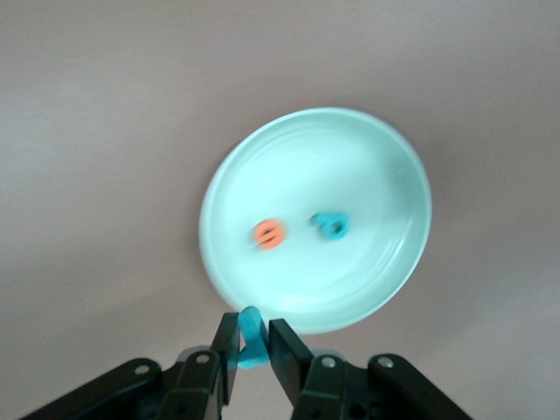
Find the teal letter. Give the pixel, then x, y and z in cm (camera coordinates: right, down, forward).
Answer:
(331,225), at (4.5, 1.3, 31.0)

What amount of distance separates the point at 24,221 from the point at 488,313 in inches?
18.31

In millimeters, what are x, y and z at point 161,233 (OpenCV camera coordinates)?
(-104, 19, 293)

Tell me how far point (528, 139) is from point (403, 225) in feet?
0.49

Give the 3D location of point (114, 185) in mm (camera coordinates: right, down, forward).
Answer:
(-137, -22, 276)

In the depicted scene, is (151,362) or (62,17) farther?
(62,17)

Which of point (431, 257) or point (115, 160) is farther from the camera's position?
point (431, 257)

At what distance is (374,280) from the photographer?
0.33m

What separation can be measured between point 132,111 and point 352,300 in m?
0.26

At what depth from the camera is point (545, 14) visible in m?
0.30

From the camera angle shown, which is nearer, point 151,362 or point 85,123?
point 151,362

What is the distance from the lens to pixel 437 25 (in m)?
0.28

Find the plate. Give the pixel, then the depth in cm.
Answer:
(350, 167), 29.9 cm

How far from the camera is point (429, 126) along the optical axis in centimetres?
30.6

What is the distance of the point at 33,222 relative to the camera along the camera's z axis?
10.76 inches

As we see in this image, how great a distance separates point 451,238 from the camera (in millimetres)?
342

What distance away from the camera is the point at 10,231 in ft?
0.89

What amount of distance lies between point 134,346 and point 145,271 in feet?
0.26

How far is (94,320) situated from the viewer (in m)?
0.30
